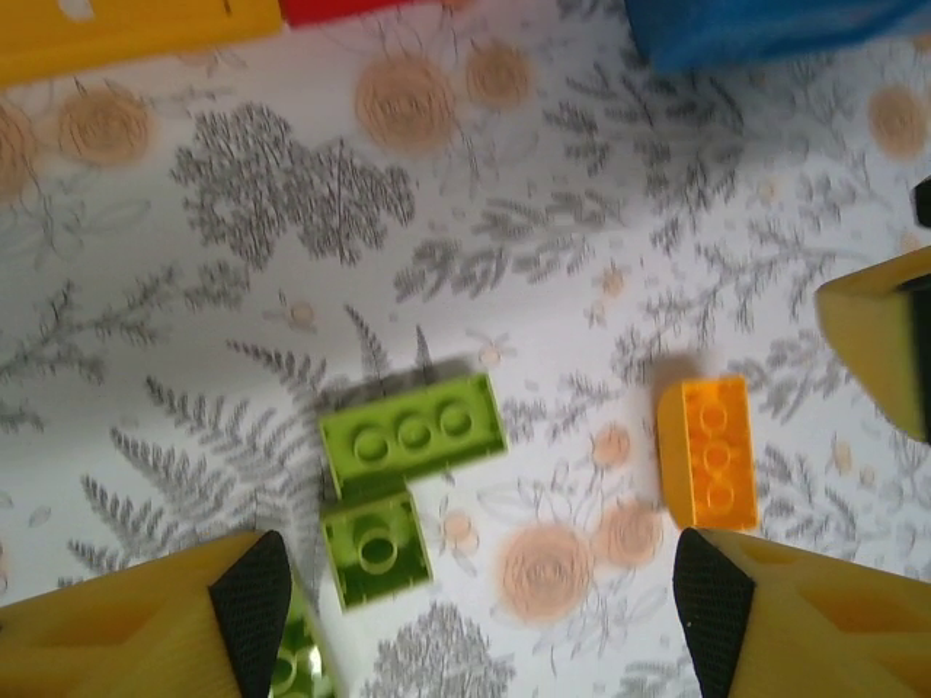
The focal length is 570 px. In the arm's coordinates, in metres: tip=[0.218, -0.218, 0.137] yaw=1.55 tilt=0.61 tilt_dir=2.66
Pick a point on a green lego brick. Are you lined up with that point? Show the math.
Green lego brick: pixel (438, 428)
Where the gripper would land if it went straight down: (384, 473)
Error right in the picture ≈ 0.020 m
Error up in the picture ≈ 0.015 m
Picture right, in the arm's axes = (cos(yaw), sin(yaw)) = (cos(1.55), sin(1.55)) = (0.021, 1.000)
Picture up, in the arm's axes = (-sin(yaw), cos(yaw)) = (-1.000, 0.021)
Move = error right × picture right + error up × picture up = 0.020 × (0.021, 1.000) + 0.015 × (-1.000, 0.021) = (-0.015, 0.020) m
New position = tip + move = (0.218, -0.218) + (-0.015, 0.020) = (0.203, -0.198) m
Distance to move = √((-0.015)² + 0.020²) = 0.025 m
Lined up (within 0.02 m)? 0.025 ≥ 0.02, so no
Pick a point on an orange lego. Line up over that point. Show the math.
Orange lego: pixel (703, 420)
Where the gripper would land if it went straight down: (384, 473)
Error right in the picture ≈ 0.127 m
Error up in the picture ≈ 0.017 m
Picture right, in the arm's axes = (cos(yaw), sin(yaw)) = (cos(1.55), sin(1.55)) = (0.021, 1.000)
Picture up, in the arm's axes = (-sin(yaw), cos(yaw)) = (-1.000, 0.021)
Move = error right × picture right + error up × picture up = 0.127 × (0.021, 1.000) + 0.017 × (-1.000, 0.021) = (-0.014, 0.127) m
New position = tip + move = (0.218, -0.218) + (-0.014, 0.127) = (0.204, -0.091) m
Distance to move = √((-0.014)² + 0.127²) = 0.128 m
Lined up before moving (within 0.02 m)? 0.128 ≥ 0.02, so no
